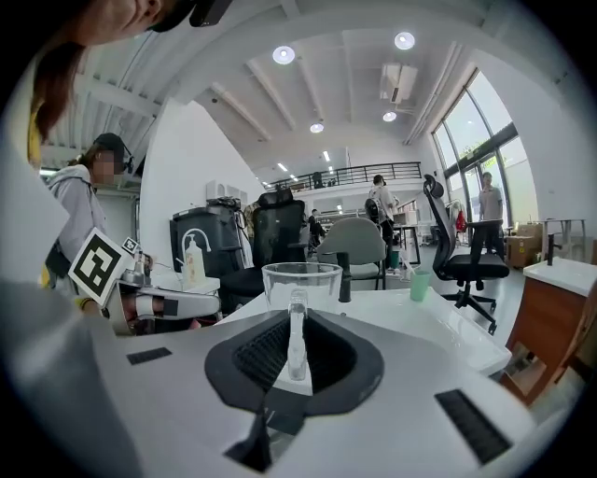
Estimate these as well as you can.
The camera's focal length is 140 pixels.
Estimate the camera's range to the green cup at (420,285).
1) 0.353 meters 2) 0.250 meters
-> 1
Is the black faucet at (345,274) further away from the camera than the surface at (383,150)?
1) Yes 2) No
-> 2
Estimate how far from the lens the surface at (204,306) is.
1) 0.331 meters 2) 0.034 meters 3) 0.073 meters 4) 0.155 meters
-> 4
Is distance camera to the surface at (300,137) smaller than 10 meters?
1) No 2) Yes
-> 2
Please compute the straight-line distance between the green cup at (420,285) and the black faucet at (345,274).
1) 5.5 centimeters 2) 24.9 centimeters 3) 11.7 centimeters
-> 2
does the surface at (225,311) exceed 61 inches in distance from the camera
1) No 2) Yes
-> 1
